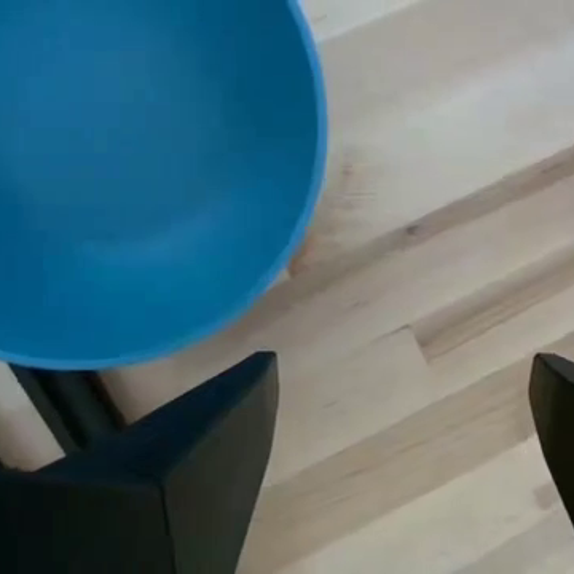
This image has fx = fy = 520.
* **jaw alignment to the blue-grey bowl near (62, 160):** 13.0 cm left, 3.5 cm up.
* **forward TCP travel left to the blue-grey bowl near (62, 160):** 11.9 cm.
